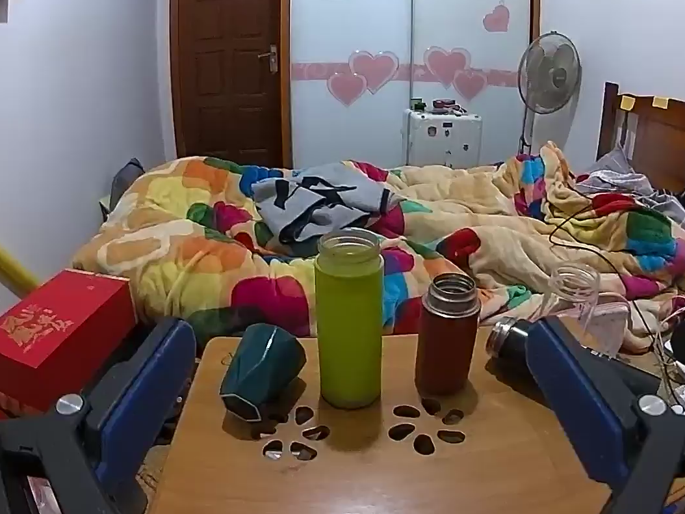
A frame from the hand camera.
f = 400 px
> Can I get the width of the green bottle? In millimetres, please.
Looks like 59 mm.
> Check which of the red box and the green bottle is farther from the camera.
That would be the red box.
